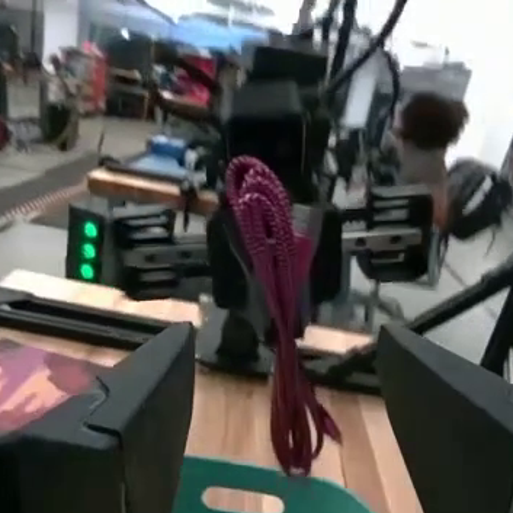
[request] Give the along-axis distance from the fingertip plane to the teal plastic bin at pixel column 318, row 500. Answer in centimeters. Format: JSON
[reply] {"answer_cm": 16.4}
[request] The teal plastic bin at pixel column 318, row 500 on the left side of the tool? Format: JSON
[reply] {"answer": false}
